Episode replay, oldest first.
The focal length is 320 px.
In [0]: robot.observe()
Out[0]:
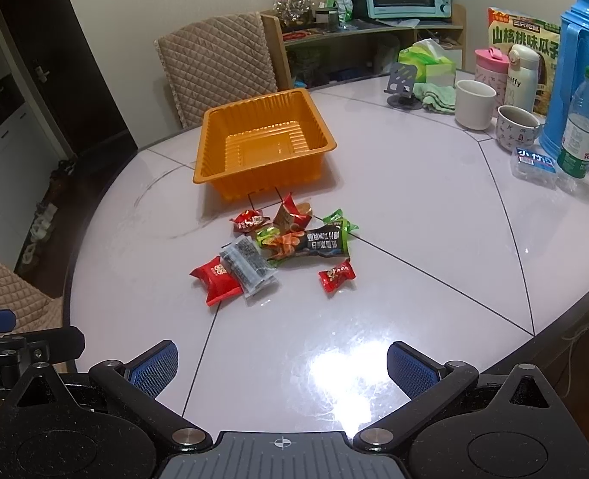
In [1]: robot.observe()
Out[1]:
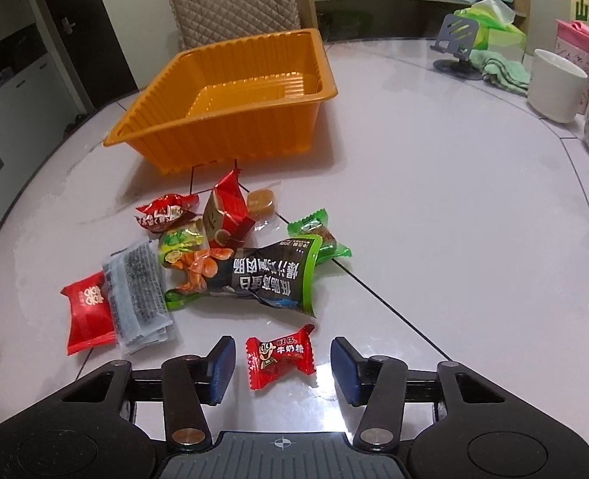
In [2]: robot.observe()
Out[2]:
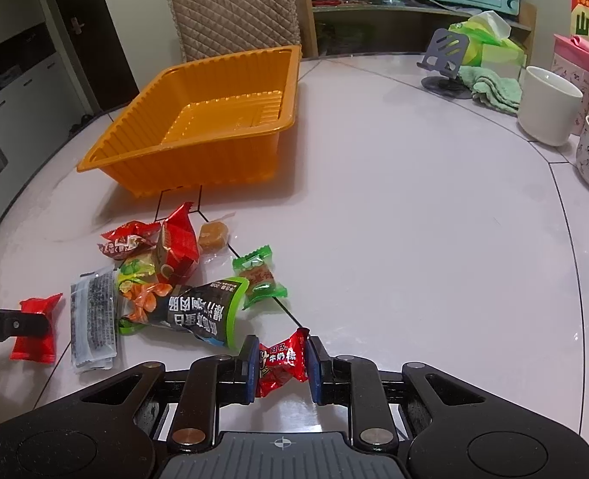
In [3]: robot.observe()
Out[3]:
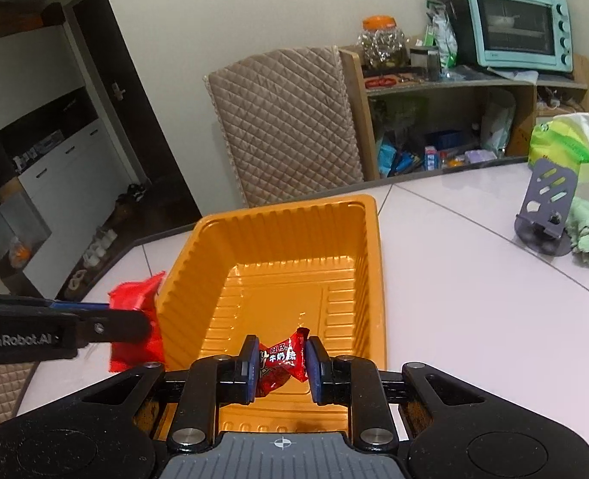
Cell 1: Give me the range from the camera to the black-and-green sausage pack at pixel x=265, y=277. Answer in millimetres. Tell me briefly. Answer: Depth: 179 mm.
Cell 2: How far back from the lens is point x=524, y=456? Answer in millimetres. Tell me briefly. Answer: Roughly 39 mm from the viewpoint.
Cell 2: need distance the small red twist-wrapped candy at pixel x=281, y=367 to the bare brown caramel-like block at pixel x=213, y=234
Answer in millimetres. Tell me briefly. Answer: Looks like 137 mm.
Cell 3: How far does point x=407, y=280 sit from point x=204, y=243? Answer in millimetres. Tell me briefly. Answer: About 237 mm, straight-line.
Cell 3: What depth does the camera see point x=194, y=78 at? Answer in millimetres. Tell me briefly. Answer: 1089 mm from the camera.
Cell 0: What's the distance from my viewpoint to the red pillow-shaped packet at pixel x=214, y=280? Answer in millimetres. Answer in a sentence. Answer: It's roughly 372 mm from the lens.
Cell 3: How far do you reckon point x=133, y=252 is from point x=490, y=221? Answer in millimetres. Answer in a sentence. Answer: I'd say 565 mm.
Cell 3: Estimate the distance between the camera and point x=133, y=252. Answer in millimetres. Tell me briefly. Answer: About 519 mm.
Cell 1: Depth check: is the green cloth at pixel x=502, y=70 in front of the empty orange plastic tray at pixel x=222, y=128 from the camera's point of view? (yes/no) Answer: No.
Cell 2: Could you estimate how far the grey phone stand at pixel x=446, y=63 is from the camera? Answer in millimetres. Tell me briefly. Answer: Roughly 370 mm.
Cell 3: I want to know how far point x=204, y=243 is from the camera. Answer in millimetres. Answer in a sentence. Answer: It's roughly 376 mm from the lens.
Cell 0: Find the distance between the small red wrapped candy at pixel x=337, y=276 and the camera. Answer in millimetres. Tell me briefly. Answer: 359 mm, roughly.
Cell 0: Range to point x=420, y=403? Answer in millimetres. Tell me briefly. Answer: Depth: 65 mm.
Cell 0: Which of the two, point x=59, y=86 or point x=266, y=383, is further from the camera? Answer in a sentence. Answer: Point x=59, y=86 is further.
